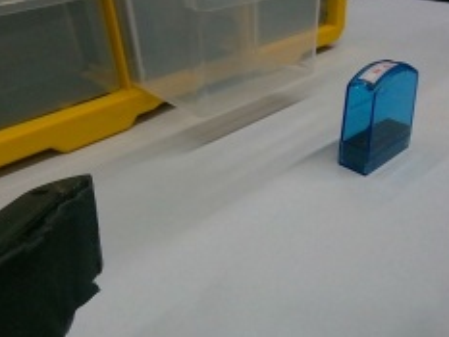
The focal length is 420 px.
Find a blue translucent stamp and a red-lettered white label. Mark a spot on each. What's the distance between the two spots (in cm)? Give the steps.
Blue translucent stamp: pixel (380, 95), depth ≈ 23.1 cm
Red-lettered white label: pixel (380, 66), depth ≈ 24.0 cm
Gap across the image ≈ 1.8 cm
Depth gap = 24.0 - 23.1 = 0.9 cm
Total distance = sqrt(gap across the image^2 + depth gap^2) = sqrt(1.8^2 + 0.9^2) = 2.0 cm
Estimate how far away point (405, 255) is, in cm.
19.9
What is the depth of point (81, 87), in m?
0.29
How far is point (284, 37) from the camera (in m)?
0.29
